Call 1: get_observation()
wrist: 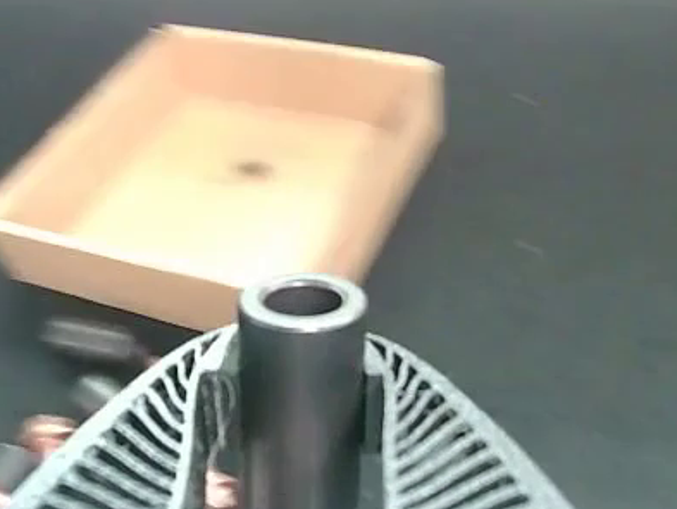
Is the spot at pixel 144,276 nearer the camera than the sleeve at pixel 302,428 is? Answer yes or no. no
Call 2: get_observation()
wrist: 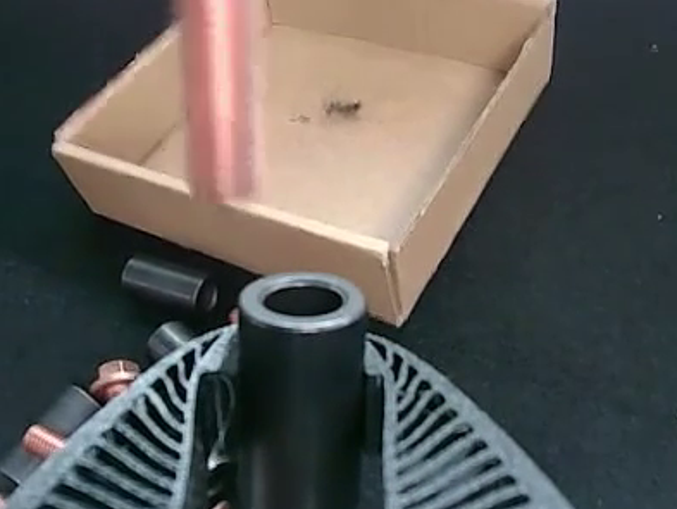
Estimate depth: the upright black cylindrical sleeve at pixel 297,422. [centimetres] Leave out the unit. 12
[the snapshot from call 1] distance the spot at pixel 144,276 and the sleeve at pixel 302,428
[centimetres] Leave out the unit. 21
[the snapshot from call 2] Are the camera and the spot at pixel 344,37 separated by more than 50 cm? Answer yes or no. no
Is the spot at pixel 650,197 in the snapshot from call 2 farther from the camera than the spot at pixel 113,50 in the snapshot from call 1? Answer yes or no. no
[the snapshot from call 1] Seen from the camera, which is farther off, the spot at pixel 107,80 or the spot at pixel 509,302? spot at pixel 107,80
